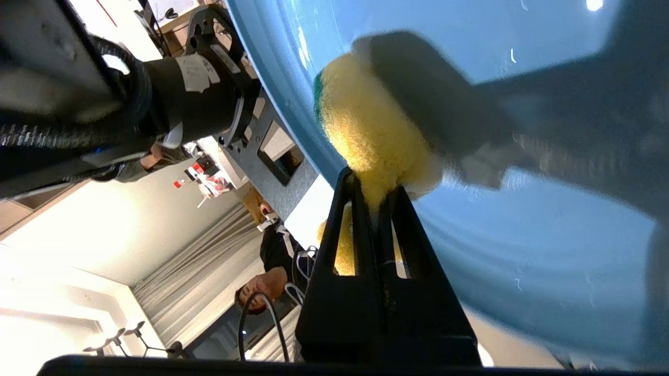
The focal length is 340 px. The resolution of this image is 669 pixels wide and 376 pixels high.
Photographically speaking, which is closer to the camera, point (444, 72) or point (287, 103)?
point (444, 72)

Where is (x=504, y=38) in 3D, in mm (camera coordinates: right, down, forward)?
(45, -41, 91)

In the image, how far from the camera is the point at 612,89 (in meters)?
0.080

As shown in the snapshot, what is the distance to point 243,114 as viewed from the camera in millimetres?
351

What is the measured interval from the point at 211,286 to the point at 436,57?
4.193m

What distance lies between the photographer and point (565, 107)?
0.090 m

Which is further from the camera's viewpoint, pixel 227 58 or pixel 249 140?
pixel 249 140

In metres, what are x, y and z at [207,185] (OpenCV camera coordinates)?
(-0.583, -0.013, 1.512)

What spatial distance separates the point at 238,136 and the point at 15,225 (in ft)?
11.679

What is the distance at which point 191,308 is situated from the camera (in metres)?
3.772

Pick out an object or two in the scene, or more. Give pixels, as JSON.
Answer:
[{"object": "person", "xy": [275, 281]}, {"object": "yellow sponge", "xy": [366, 126]}]

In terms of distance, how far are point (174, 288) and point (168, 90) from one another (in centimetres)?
415.4

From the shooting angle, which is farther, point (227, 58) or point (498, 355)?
point (227, 58)

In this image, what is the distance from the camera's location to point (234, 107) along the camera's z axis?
0.342 meters

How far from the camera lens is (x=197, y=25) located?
33.4 cm

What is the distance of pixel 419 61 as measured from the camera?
11.7 centimetres

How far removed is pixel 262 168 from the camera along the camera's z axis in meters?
0.386

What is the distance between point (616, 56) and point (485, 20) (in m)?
0.032
